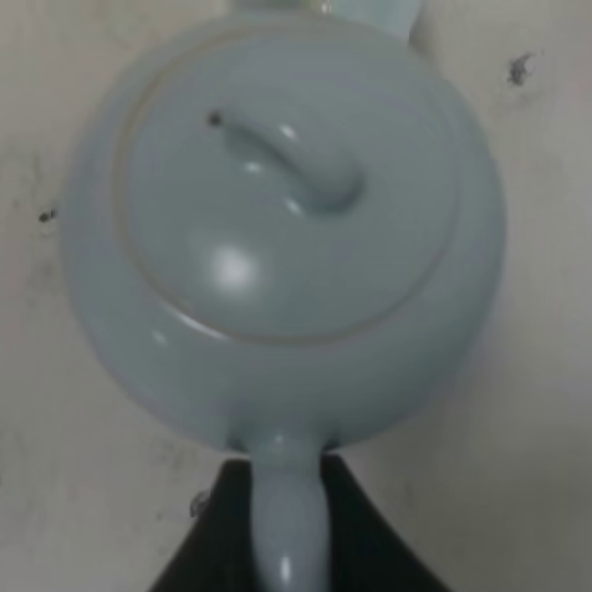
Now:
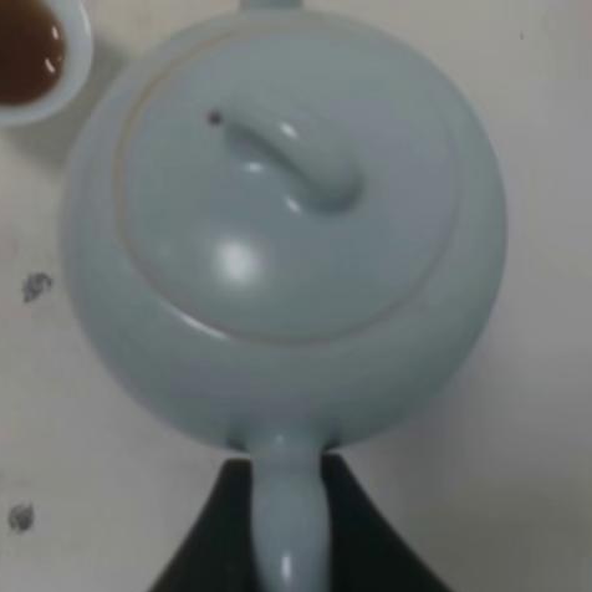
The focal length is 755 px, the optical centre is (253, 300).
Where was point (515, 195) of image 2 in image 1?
out of view
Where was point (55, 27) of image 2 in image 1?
out of view
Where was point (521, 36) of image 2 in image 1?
out of view
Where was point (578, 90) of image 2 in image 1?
out of view
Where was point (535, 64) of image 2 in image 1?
out of view
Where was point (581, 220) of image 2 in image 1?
out of view
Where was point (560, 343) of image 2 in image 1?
out of view
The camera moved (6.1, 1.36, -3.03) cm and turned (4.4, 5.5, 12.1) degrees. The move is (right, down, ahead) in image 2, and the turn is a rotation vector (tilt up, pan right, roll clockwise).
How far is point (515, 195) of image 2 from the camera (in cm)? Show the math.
Same point in image 1: out of view, so can't triangulate
Depth by eye ≈ 34.3 cm
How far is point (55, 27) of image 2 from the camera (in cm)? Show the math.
Same point in image 1: out of view, so can't triangulate
Depth by eye ≈ 25.9 cm
